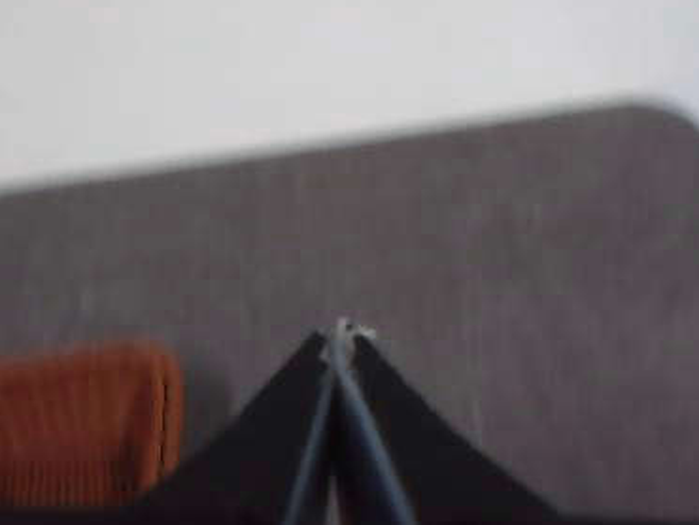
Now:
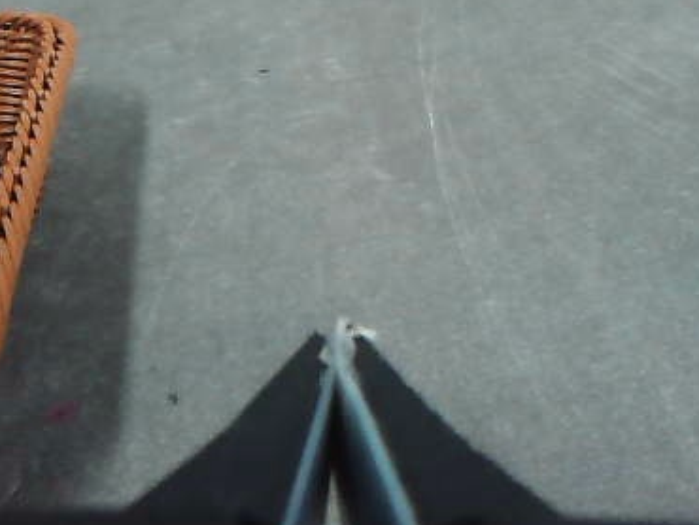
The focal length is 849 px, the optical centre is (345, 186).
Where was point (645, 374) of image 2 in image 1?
out of view
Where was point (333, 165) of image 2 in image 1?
hidden
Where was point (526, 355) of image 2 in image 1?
out of view
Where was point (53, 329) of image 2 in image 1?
out of view
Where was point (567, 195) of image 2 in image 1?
out of view
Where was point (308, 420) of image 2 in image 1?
on the gripper
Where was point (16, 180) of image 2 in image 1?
out of view
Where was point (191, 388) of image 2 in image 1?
out of view
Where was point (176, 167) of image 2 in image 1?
hidden
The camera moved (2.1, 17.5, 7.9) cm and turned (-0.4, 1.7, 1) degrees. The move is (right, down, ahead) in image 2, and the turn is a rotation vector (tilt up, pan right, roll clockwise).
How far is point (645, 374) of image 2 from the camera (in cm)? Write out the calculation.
Match in image 1: out of view, so can't triangulate
Estimated depth ≈ 28.5 cm
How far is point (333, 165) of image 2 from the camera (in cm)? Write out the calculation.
Match in image 1: hidden, so can't triangulate
Estimated depth ≈ 40.6 cm
